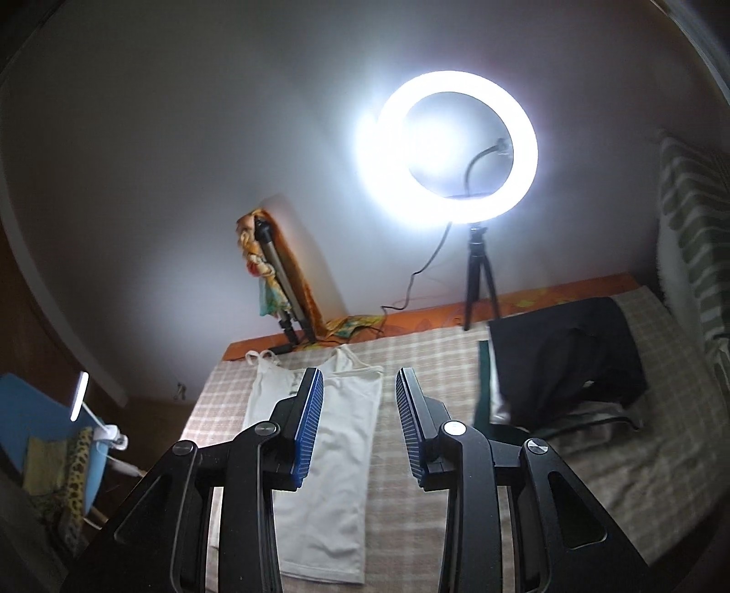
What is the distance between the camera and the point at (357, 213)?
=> roughly 532 mm
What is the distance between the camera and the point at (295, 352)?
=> roughly 654 mm
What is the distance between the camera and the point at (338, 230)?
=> roughly 557 mm
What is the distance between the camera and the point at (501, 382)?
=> roughly 349 mm
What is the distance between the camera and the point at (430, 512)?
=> roughly 291 mm
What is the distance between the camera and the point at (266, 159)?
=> roughly 483 mm
